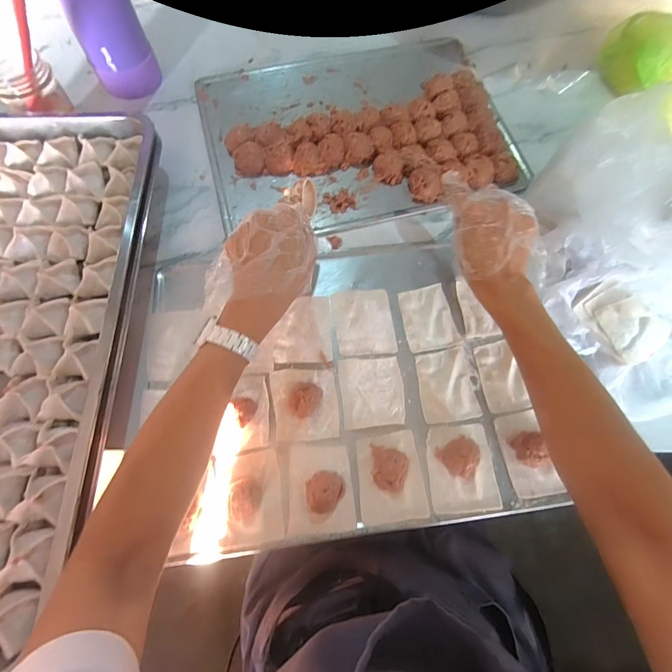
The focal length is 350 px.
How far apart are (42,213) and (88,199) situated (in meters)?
0.053

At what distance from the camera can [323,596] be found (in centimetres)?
35.5

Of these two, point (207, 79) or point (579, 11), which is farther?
point (579, 11)

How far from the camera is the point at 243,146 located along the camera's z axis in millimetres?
494

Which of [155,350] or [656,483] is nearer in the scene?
[656,483]

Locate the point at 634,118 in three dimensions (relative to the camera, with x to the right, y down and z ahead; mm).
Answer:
(312, -227, 363)

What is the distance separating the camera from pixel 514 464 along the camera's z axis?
0.376m

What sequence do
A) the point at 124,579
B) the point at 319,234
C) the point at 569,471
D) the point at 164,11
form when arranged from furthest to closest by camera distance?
the point at 164,11
the point at 319,234
the point at 569,471
the point at 124,579

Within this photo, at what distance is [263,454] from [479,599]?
0.282 m

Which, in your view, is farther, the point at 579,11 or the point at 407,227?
the point at 579,11

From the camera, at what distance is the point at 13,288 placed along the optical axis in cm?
39.4

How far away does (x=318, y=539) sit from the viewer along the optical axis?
34.8cm

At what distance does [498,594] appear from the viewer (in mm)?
412

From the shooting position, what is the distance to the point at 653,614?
212 mm

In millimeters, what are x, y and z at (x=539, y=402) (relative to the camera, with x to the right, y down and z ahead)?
(177, 58, 304)

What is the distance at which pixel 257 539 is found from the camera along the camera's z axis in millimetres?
346

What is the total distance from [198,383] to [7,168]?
1.410 feet

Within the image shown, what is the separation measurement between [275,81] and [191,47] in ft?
0.520

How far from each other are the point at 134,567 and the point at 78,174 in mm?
448

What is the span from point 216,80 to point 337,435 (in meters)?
0.584

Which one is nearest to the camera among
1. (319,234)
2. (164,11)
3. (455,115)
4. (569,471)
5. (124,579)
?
(124,579)

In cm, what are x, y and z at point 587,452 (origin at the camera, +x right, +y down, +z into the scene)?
(19.4, 9.0, 26.8)

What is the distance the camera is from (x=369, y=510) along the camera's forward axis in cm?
35.7
